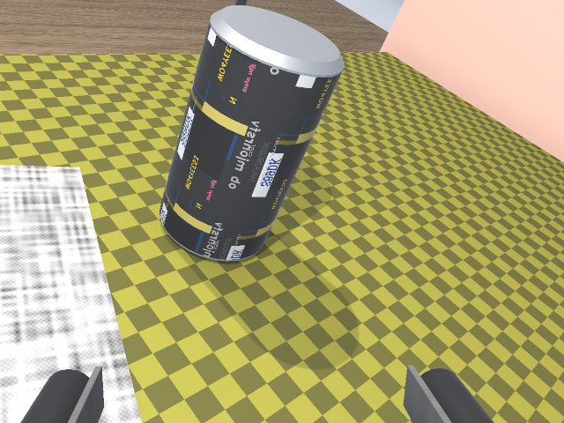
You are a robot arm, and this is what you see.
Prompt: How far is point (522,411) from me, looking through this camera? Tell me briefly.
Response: In this image, the depth of point (522,411) is roughly 27.1 cm.

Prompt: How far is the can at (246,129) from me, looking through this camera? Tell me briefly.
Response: In this image, the depth of the can at (246,129) is roughly 22.2 cm.

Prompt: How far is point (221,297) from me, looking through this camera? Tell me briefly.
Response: In this image, the depth of point (221,297) is roughly 25.6 cm.

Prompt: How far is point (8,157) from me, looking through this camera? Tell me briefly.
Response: In this image, the depth of point (8,157) is roughly 27.9 cm.

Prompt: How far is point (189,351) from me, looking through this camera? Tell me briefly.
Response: In this image, the depth of point (189,351) is roughly 22.4 cm.

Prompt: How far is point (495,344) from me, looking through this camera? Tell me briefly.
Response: In this image, the depth of point (495,344) is roughly 30.7 cm.

